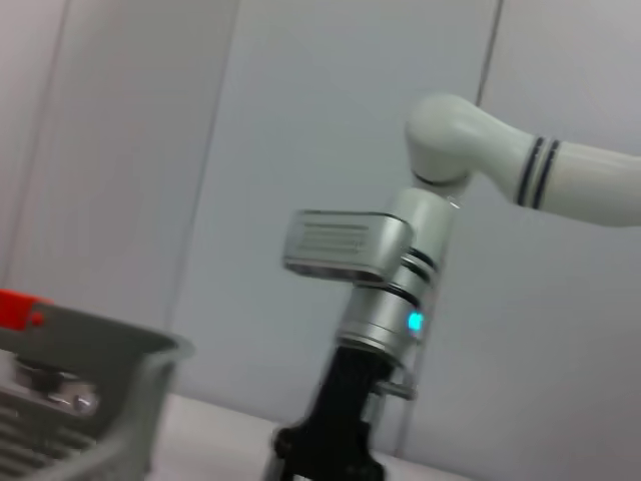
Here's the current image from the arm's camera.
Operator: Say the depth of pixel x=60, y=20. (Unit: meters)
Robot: 0.585 m.
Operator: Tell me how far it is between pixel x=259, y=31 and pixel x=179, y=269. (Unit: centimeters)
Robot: 39.1 cm.
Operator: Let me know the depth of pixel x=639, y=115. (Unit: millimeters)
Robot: 817 mm.
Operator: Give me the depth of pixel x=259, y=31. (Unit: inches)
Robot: 37.6 in.
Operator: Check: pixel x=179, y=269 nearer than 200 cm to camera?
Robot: Yes.
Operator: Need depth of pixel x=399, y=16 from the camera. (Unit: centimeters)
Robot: 90.2 cm.
